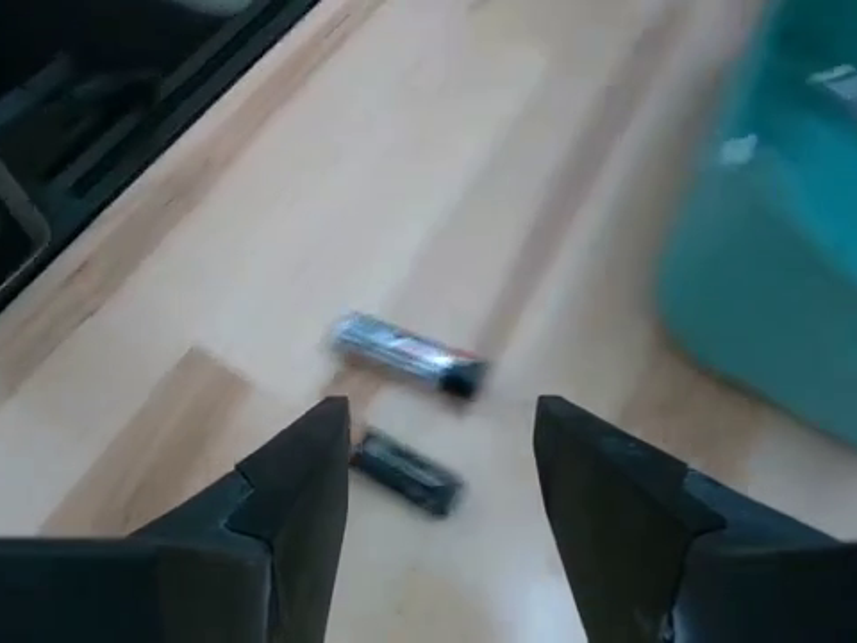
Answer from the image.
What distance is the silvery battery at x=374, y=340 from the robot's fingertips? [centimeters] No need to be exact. 7 centimeters
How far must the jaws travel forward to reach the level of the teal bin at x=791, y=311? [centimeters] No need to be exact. 5 centimeters
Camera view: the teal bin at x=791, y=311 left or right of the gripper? right
